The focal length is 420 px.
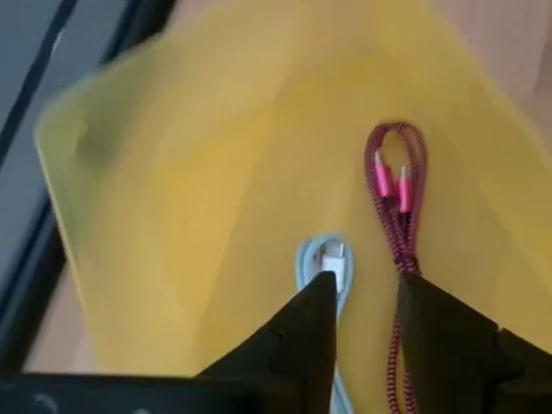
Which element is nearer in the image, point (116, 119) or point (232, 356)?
point (232, 356)

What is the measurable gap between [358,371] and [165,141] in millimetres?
167

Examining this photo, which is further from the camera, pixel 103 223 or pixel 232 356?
pixel 103 223

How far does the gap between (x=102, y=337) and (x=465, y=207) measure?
0.172 metres

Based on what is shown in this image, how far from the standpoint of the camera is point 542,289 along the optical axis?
0.179 metres

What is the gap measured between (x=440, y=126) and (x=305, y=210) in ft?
0.274

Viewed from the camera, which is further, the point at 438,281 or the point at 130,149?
the point at 130,149

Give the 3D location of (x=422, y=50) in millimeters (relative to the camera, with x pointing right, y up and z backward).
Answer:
(69, 74, -193)

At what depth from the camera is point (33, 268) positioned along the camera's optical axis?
0.841ft

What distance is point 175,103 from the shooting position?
243mm

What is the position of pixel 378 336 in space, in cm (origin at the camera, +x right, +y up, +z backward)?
(4.9, -6.2, -19.5)

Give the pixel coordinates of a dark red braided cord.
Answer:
[397,228]

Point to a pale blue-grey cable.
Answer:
(335,257)

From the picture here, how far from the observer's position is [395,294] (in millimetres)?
198

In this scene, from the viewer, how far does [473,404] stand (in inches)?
2.31

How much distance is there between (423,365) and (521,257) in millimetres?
138

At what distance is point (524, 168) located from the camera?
0.198m

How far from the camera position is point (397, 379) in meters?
0.186

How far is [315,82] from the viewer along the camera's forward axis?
0.247 meters
